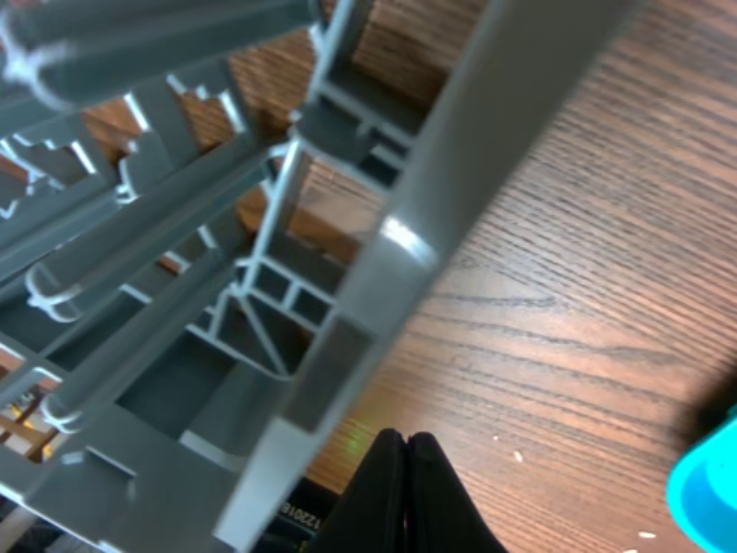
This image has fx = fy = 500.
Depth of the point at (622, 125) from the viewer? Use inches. about 5.2 in
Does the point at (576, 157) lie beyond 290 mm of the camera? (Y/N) N
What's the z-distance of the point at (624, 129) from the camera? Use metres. about 0.132 m
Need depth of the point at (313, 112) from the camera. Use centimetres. about 15.8 cm
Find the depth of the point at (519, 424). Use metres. about 0.214 m
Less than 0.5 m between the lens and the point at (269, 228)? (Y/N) Y
